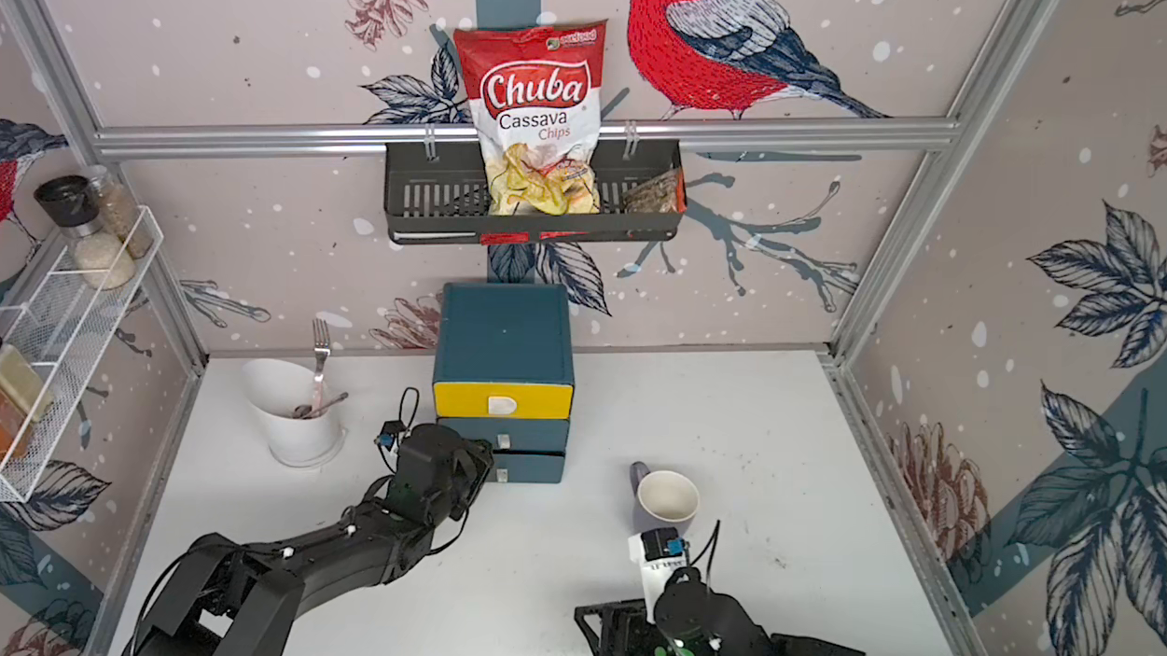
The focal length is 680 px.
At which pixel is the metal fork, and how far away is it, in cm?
(322, 333), 104.3 cm
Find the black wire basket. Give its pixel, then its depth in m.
(648, 204), 0.908 m
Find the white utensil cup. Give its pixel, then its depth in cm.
(312, 435), 100.1 cm
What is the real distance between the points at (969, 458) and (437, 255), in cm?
85.5
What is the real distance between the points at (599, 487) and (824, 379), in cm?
47.4
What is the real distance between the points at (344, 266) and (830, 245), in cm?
81.9
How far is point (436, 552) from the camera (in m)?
0.768
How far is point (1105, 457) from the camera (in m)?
0.749
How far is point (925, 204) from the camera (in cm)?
101.4
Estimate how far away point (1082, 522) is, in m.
0.780
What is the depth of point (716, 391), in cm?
118.3
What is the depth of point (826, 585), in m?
0.939
